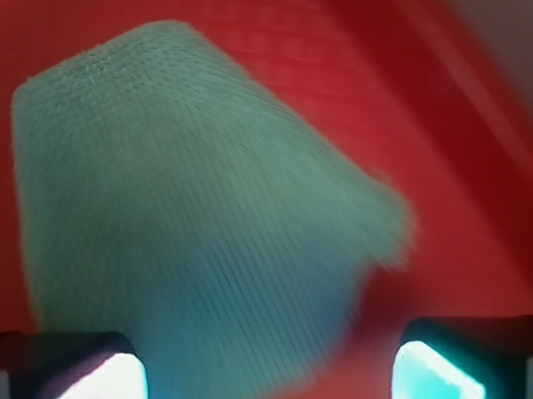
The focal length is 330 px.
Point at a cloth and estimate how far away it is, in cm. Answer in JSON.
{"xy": [200, 231], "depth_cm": 9.3}
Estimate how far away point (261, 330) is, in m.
0.095
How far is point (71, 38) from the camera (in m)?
0.091
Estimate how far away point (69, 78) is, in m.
0.091
